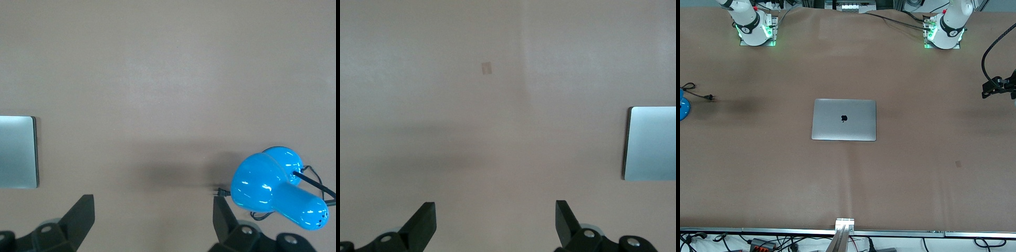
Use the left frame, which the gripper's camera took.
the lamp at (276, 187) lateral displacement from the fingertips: 19cm right.
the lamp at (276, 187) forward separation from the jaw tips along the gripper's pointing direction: 17cm.
